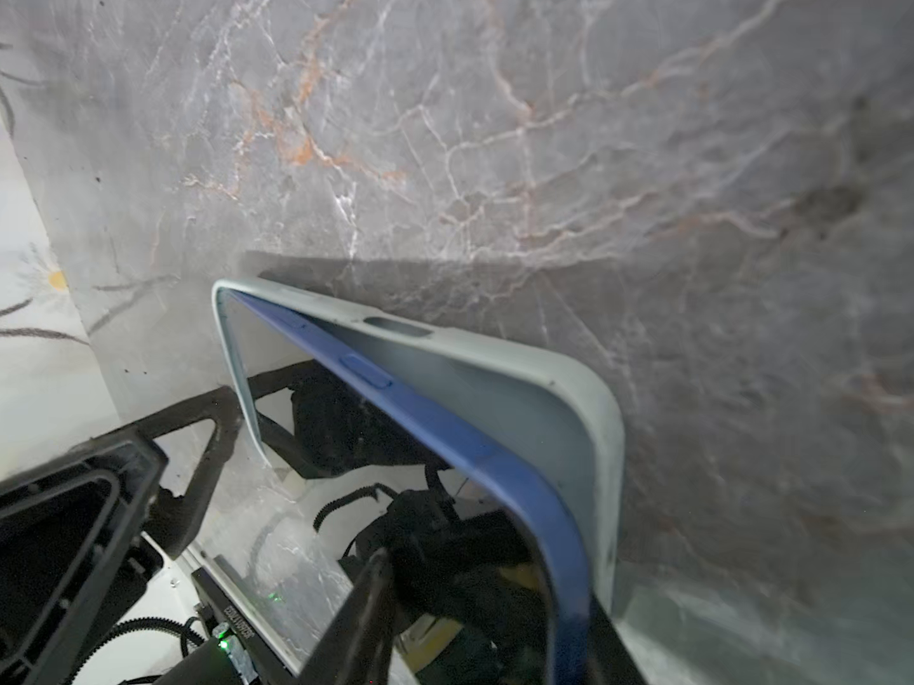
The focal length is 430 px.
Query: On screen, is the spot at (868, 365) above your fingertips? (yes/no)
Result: yes
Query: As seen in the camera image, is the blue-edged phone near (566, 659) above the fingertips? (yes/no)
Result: no
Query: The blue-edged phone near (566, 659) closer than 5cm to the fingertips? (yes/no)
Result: yes
